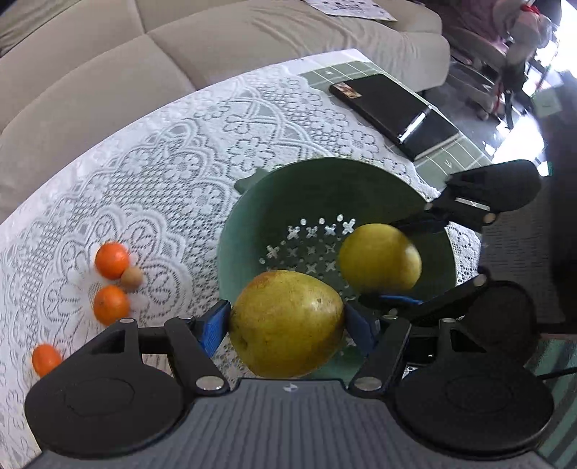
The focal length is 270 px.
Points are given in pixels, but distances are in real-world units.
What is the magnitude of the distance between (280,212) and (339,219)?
0.228 ft

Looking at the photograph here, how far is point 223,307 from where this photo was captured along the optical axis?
0.129 m

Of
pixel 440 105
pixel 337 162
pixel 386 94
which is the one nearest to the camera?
pixel 337 162

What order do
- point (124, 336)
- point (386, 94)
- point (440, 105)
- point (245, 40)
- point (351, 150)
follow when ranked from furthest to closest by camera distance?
1. point (440, 105)
2. point (245, 40)
3. point (386, 94)
4. point (351, 150)
5. point (124, 336)

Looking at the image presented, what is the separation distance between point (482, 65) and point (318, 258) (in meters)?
2.197

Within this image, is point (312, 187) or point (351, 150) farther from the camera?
point (351, 150)

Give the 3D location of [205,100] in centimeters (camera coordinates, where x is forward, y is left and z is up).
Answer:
(41.7, 15.0, 25.0)

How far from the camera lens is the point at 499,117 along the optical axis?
1.101 meters

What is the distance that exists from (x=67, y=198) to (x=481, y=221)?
1.702 feet

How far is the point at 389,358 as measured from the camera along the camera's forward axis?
0.071 m

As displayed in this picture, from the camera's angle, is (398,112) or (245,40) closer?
(398,112)

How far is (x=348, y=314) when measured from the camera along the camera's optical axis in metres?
0.130

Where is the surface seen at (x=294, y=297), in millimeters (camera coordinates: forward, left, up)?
(124, -2, -26)

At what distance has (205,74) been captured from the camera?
494 mm

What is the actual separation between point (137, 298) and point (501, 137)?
1.741 meters

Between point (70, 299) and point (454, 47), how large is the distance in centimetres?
243.9

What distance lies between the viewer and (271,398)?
0.057 metres

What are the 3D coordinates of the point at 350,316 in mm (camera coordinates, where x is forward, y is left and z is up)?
(127, -30, -37)

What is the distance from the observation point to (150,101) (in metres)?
0.448

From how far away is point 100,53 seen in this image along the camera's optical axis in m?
0.630

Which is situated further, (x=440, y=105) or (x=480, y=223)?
(x=440, y=105)

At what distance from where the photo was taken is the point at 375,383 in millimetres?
60

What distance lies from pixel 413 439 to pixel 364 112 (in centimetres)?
43.8
